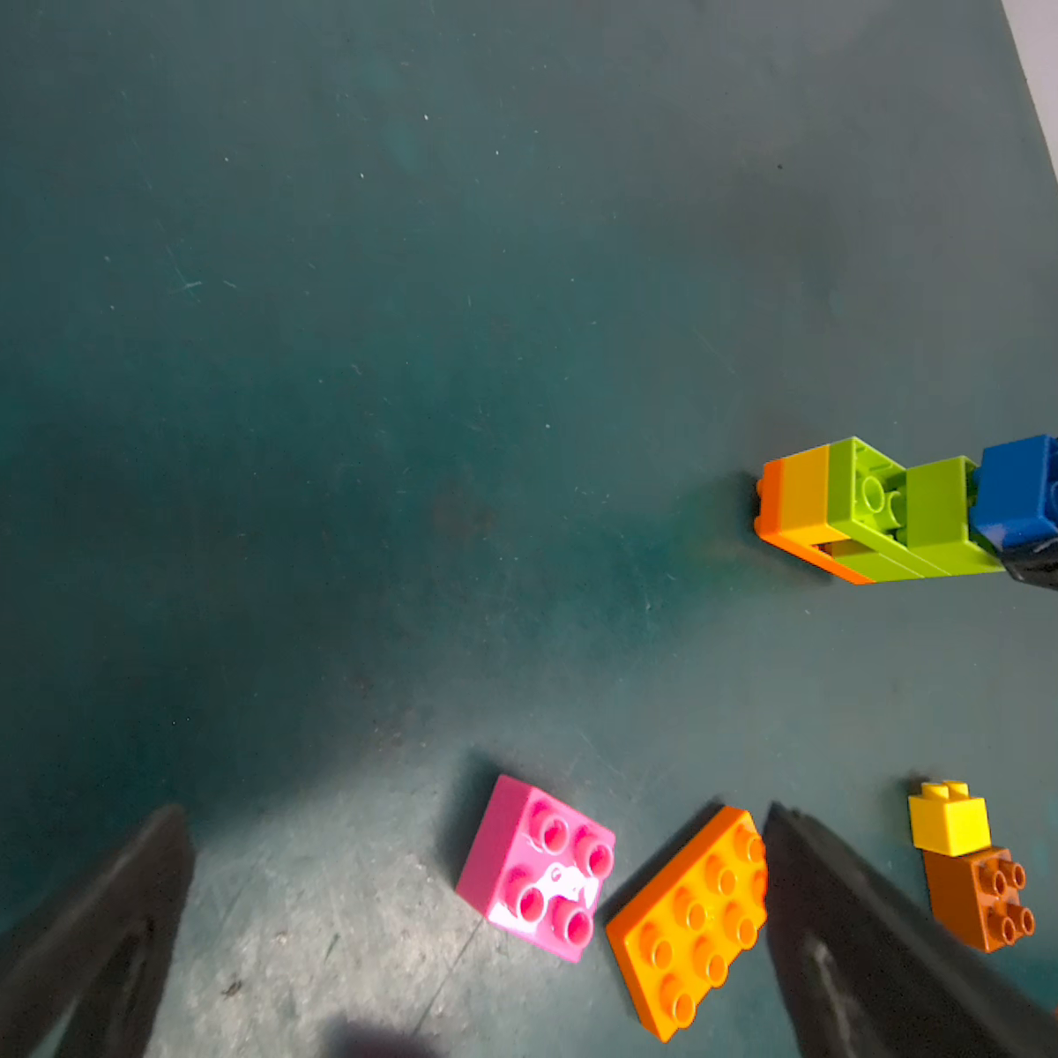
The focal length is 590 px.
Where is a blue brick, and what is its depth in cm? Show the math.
Location: (1032, 490)
Endpoints: (1018, 441), (1043, 542)
Size in pixels = √((1043 - 1018)² + (542 - 441)²) = 104 px
Physical size ≈ 3.1 cm
Distance from the camera = focal length × physical size / size in pixels = 590 × 3.1 / 104 = 17.6 cm
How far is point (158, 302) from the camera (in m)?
0.151
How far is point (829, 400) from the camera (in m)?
0.277
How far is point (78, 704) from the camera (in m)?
0.129
